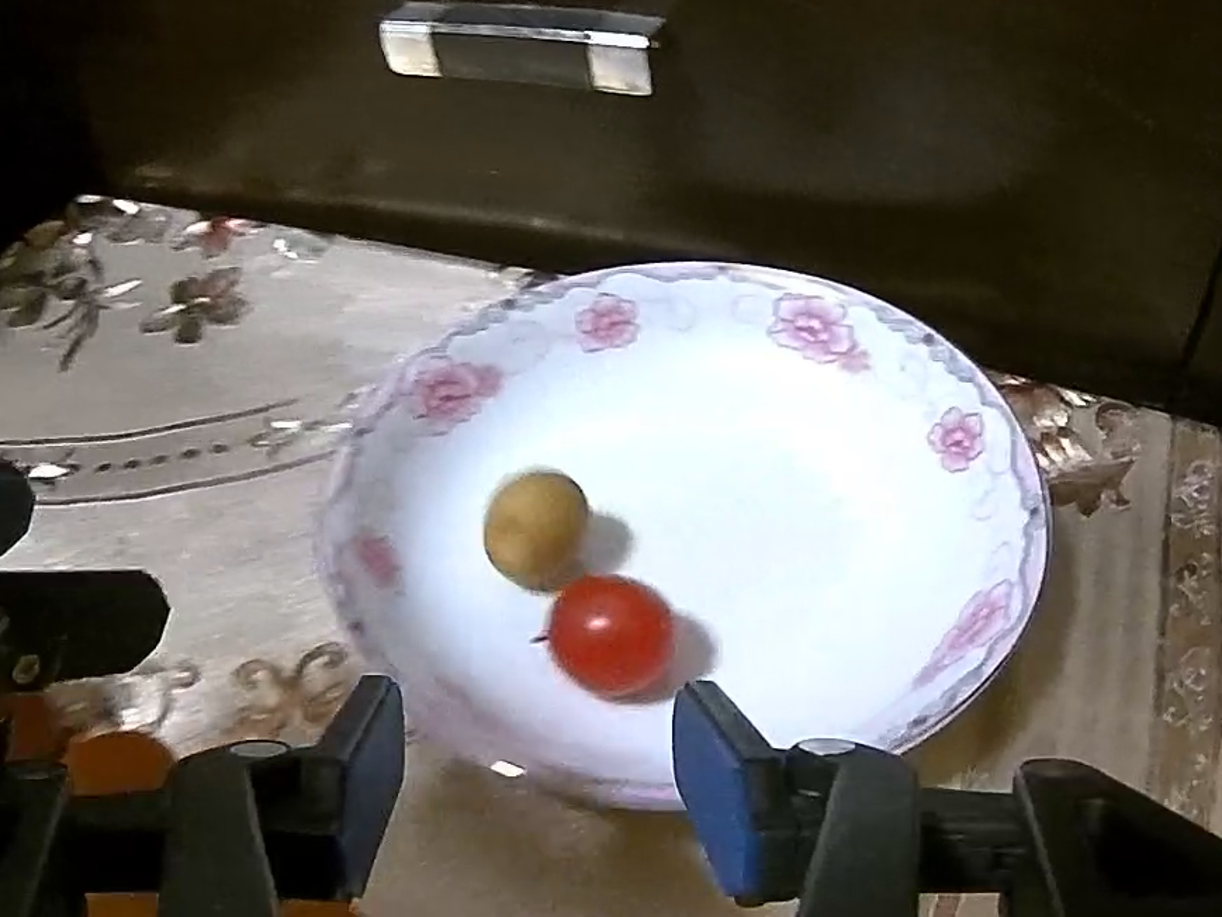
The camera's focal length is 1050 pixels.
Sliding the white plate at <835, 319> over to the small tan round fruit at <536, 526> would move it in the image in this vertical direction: down.
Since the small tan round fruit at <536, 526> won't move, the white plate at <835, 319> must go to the left in the image to meet it.
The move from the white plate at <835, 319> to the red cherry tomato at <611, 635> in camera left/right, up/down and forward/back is 7 centimetres left, 8 centimetres down and 7 centimetres back.
